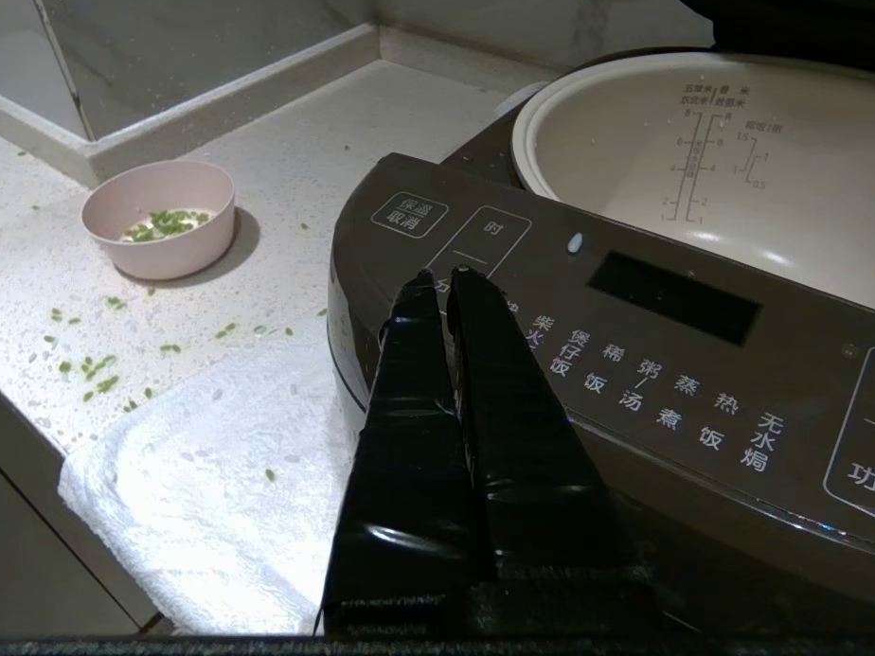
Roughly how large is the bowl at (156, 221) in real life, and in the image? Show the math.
Physical span ≈ 12.1 cm
Edges: (87, 230), (235, 211)
Apparent span = √((235 - 87)² + (230 - 211)²) = 149 px
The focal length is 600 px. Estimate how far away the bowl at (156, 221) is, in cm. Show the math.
Depth = focal length · physical span / apparent span = 600 · 12.1 / 149 = 48.7 cm
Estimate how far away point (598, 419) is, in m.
0.142
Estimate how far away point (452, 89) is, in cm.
72.9
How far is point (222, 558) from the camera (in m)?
0.312
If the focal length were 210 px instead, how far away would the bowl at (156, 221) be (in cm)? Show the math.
Depth = focal length · physical span / apparent span = 210 · 12.1 / 149 = 17.1 cm
